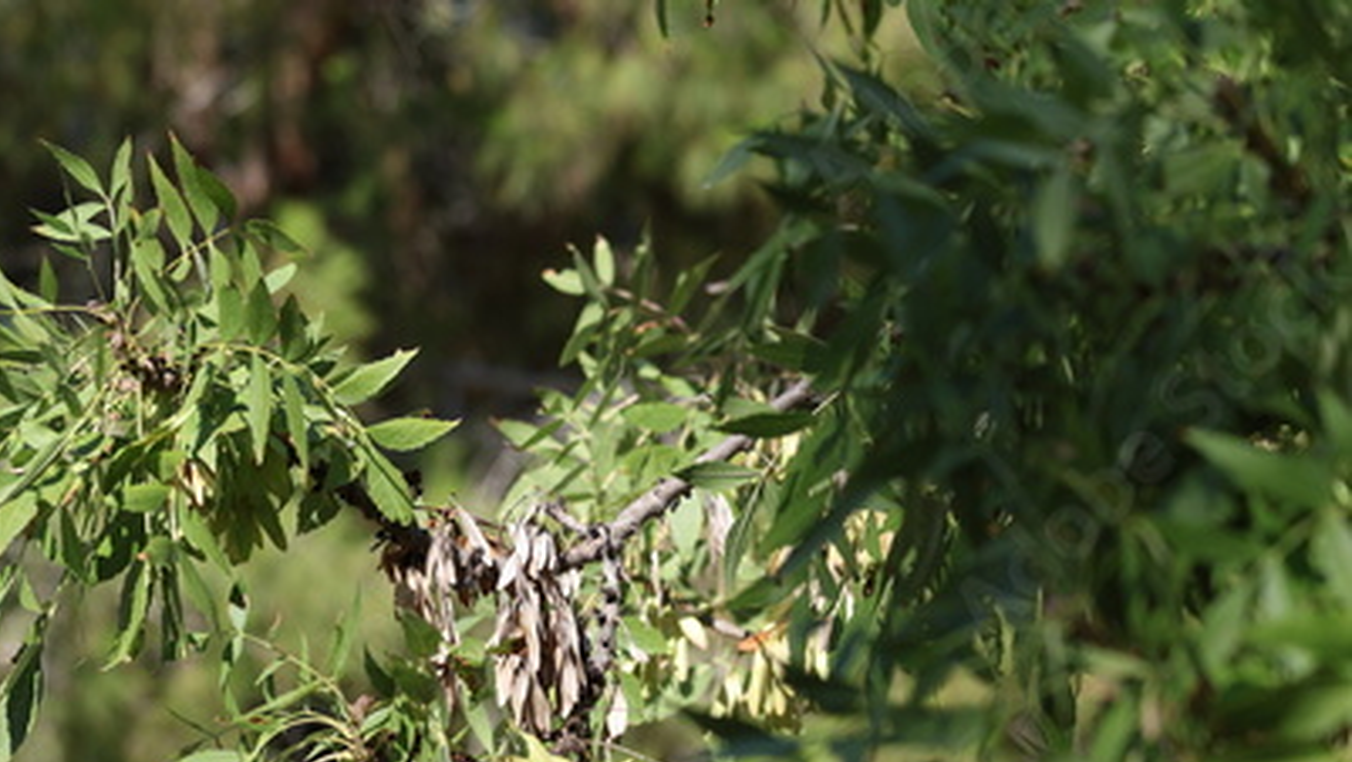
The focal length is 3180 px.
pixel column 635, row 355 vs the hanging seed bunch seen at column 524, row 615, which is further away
Pixel column 635, row 355 sits farther back.

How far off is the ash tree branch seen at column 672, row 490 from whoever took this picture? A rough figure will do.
It's about 1172 mm away.

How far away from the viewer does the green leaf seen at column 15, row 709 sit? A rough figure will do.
About 1048 mm from the camera.

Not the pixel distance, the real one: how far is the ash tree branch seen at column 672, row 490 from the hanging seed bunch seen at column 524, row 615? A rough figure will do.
approx 120 mm

